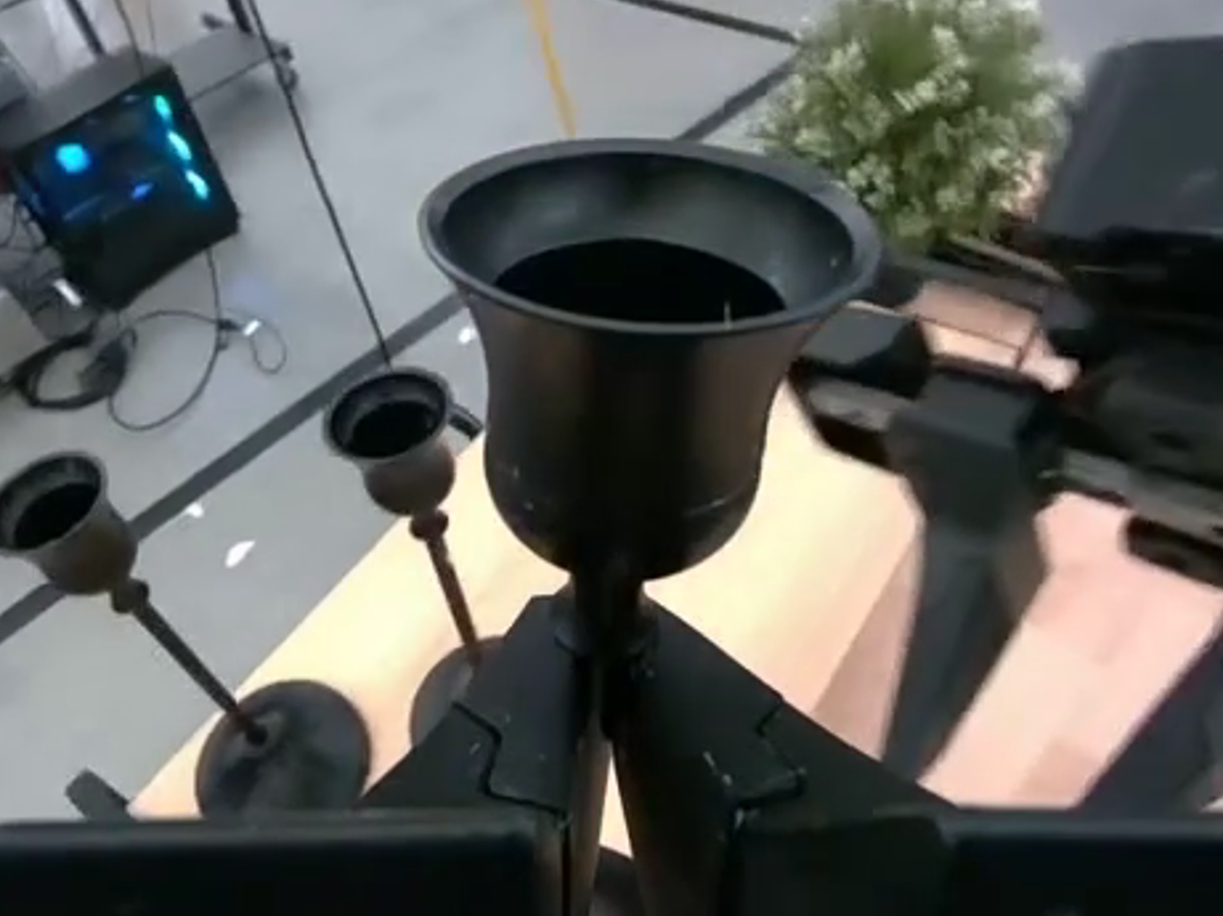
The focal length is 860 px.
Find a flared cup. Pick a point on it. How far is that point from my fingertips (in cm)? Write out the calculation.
Where the fingertips would meet: at (577, 626), depth ≈ 11.0 cm
Flared cup: at (651, 349), depth ≈ 6.7 cm
Ahead = object depth − fingertip depth = 6.7 − 11.0 = -4.3 cm
Right of the fingertips ≈ 0.2 cm
Down from the fingertips ≈ -2.9 cm
Distance = √(ahead² + right² + down²) = √((-4.3)² + 0.2² + (-2.9)²) = 5.2 cm
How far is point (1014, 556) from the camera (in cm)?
18.0
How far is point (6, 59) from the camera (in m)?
2.195
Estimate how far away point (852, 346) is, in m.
0.201
